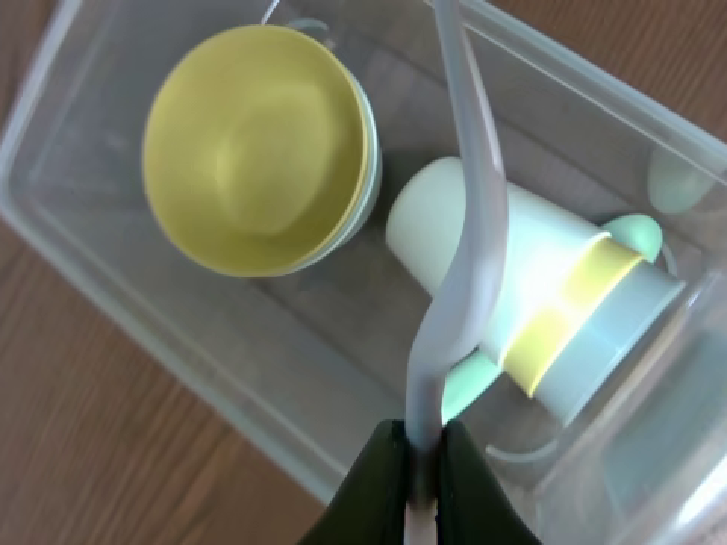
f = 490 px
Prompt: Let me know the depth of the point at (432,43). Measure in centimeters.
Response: The distance between the lens and the point at (432,43) is 27.3cm.

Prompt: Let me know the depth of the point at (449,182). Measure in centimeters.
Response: The distance between the lens and the point at (449,182) is 21.6cm.

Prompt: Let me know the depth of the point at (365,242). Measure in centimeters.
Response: The distance between the lens and the point at (365,242) is 28.9cm.

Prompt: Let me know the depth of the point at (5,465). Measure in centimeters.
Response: The distance between the lens and the point at (5,465) is 38.7cm.

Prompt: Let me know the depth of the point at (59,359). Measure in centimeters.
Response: The distance between the lens and the point at (59,359) is 36.8cm.

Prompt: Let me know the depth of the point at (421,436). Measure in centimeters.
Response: The distance between the lens and the point at (421,436) is 8.6cm.

